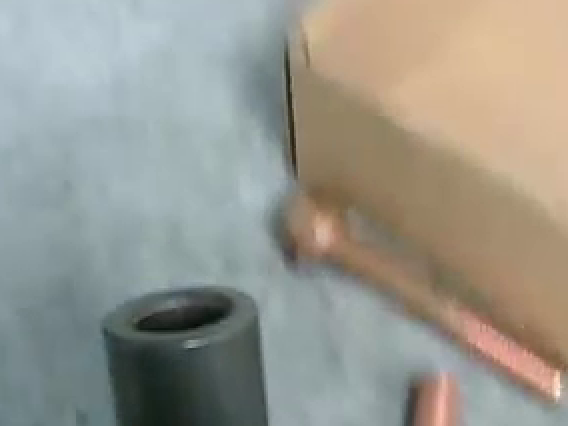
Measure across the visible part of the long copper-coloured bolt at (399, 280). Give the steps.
Real size ≈ 7.4 cm
Endpoints: (285, 215), (563, 374)
Size in pixels = √((563 - 285)² + (374 - 215)²) = 320 px
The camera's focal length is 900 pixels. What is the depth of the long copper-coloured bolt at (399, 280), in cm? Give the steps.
Depth = focal length × real size / size in pixels = 900 × 7.4 / 320 = 20.8 cm
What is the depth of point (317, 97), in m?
0.201
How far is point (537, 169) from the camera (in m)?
0.232
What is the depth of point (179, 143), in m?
0.246
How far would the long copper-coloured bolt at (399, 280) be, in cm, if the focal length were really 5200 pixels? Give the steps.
Depth = focal length × real size / size in pixels = 5200 × 7.4 / 320 = 120.2 cm
